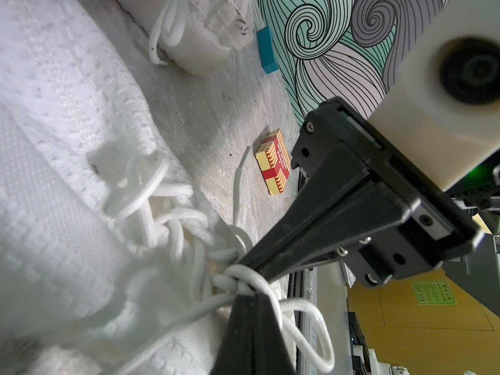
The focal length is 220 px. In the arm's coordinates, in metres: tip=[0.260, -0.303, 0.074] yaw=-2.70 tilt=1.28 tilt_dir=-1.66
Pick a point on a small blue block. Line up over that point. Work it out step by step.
Small blue block: pixel (266, 47)
Where the gripper would land: (209, 306)
Error right in the picture ≈ 0.147 m
Error up in the picture ≈ 0.416 m
Picture right, in the arm's axes = (cos(yaw), sin(yaw)) = (cos(-2.70), sin(-2.70)) = (-0.904, -0.427)
Picture up, in the arm's axes = (-sin(yaw), cos(yaw)) = (0.427, -0.904)
Move = error right × picture right + error up × picture up = 0.147 × (-0.904, -0.427) + 0.416 × (0.427, -0.904) = (0.045, -0.439) m
Target = tip + move = (0.260, -0.303) + (0.045, -0.439) = (0.305, -0.742) m
Distance to move = √(0.045² + (-0.439)²) = 0.441 m
Already lined up (within 0.02 m)? 0.441 ≥ 0.02, so no
